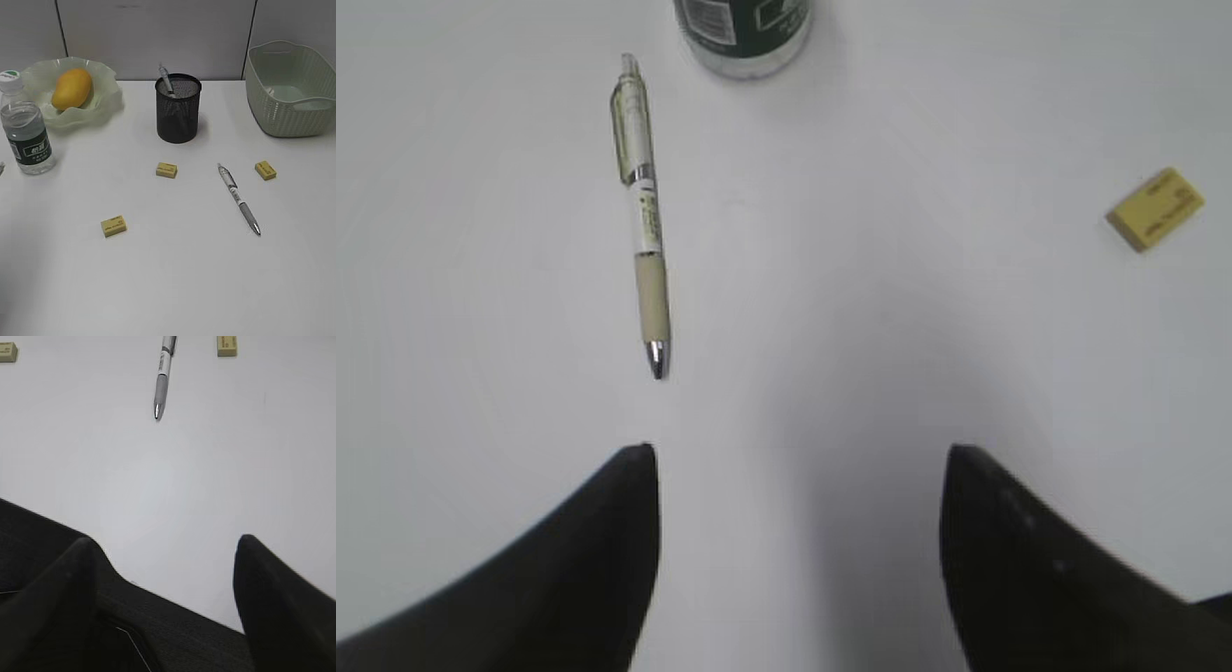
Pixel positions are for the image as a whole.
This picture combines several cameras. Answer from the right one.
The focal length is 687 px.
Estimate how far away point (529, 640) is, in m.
0.07
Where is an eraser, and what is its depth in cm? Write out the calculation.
Position in the image: (1155, 207)
Edge pixels: (1123, 235), (1188, 182)
Size in pixels = √((1188 - 1123)² + (235 - 182)²) = 84 px
Real size ≈ 3.4 cm
Depth = focal length × real size / size in pixels = 687 × 3.4 / 84 = 27.8 cm
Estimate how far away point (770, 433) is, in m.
0.30
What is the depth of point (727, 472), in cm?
29.6
